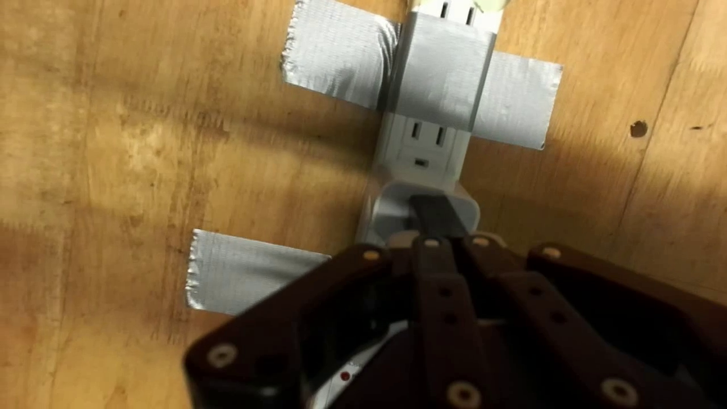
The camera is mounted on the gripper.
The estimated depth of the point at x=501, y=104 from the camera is 23.4cm.
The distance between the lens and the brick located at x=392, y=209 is 17.7cm.
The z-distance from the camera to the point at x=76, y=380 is 25.3cm.
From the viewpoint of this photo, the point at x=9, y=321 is 24.6cm away.
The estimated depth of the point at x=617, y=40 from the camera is 23.1cm.
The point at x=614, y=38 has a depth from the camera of 23.1cm.
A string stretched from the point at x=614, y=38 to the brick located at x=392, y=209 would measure 16.7cm.
